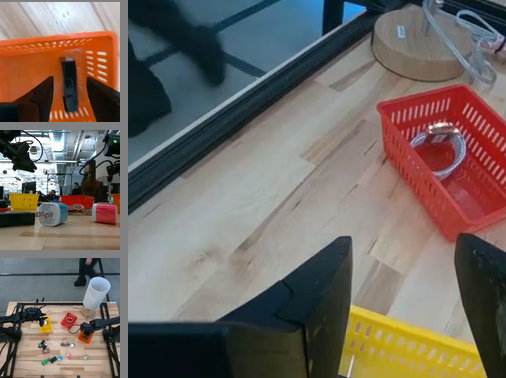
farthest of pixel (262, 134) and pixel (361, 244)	pixel (262, 134)
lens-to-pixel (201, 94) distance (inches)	71.7
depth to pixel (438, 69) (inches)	17.5
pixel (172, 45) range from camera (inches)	82.6
